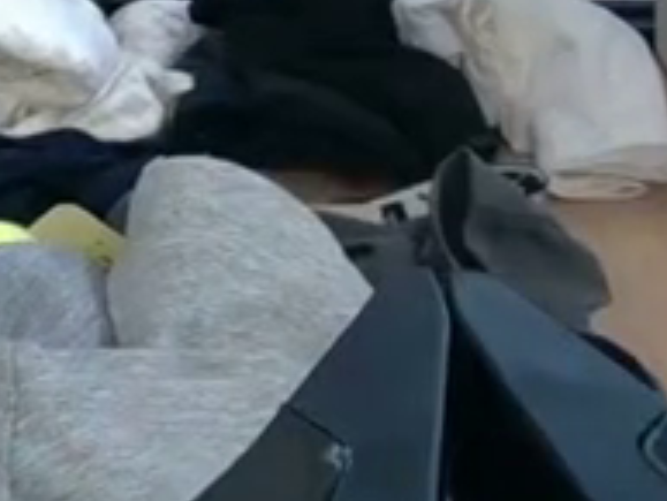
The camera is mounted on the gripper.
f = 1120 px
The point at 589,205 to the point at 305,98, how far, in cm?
The distance is about 14.8 cm.
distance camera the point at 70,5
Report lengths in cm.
Around 57.3 cm.
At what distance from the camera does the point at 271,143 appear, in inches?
It's roughly 21.9 in from the lens.
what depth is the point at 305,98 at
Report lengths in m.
0.541 m.
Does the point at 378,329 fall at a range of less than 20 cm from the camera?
yes
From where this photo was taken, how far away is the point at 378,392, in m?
Close to 0.079 m.
